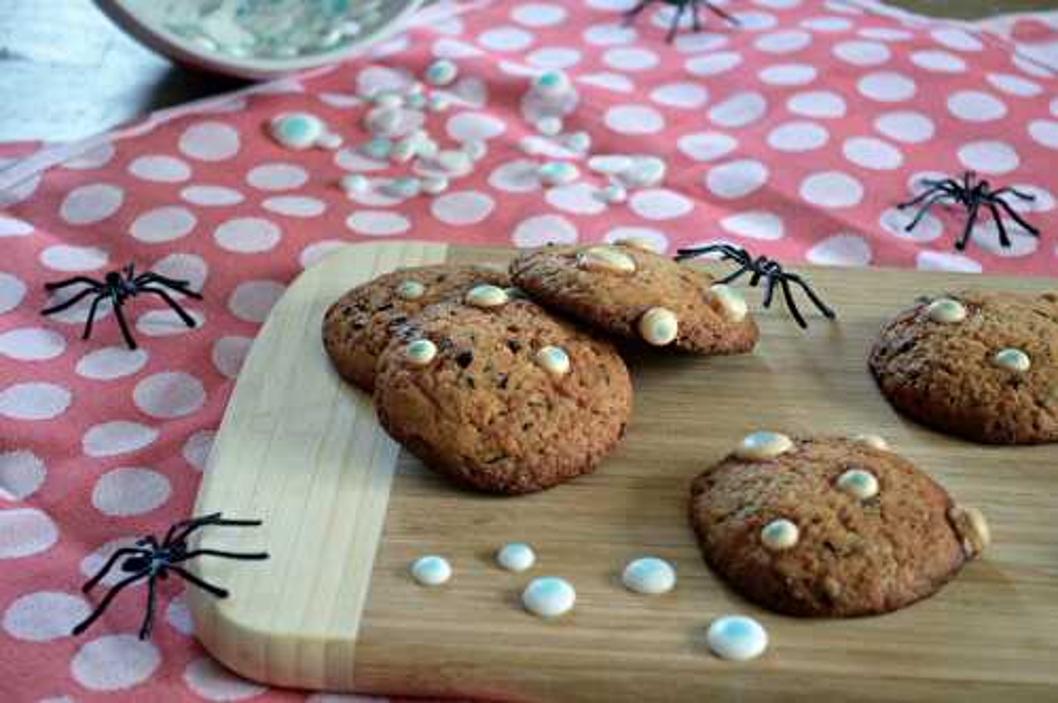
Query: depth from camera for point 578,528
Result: 21.1 in
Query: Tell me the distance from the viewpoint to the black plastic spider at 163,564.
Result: 20.8 in
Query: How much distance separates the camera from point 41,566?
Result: 21.5 in
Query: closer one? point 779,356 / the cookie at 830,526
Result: the cookie at 830,526
